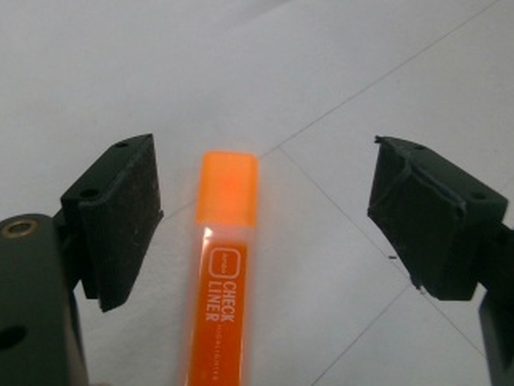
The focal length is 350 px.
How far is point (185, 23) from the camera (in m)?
0.22
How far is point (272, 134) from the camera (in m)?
0.19
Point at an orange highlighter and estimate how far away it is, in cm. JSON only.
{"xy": [227, 197], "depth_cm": 15.0}
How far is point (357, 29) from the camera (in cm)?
23.4
